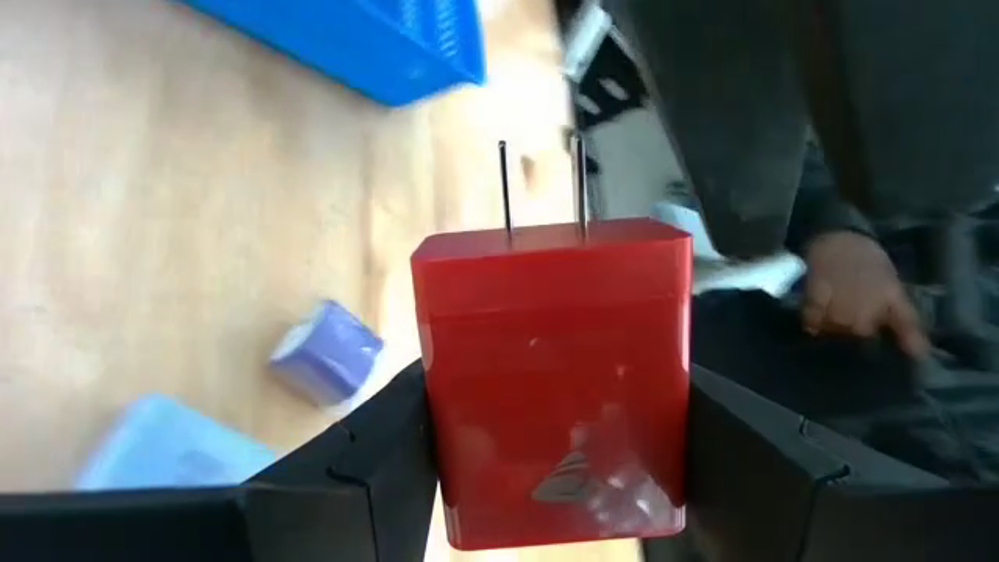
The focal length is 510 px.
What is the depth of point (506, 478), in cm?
9.0
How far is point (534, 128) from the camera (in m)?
0.41
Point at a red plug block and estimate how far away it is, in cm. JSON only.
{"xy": [553, 305], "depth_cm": 8.4}
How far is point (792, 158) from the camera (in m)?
0.09
